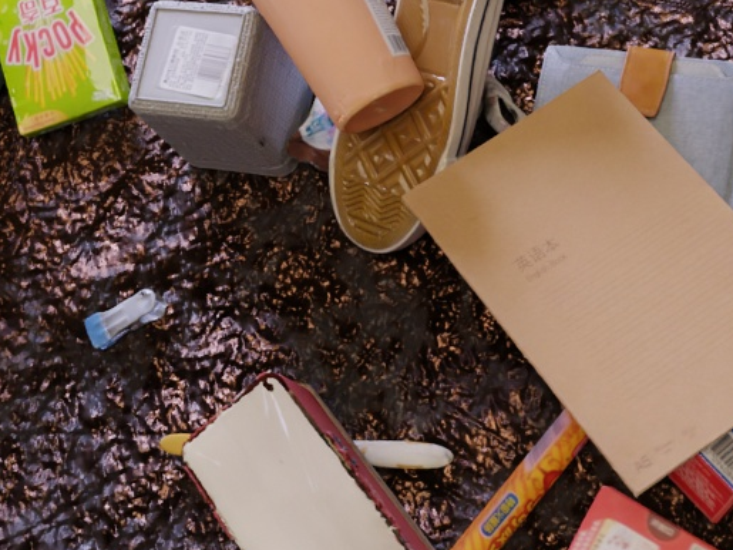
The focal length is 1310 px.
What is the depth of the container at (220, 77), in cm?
87.9
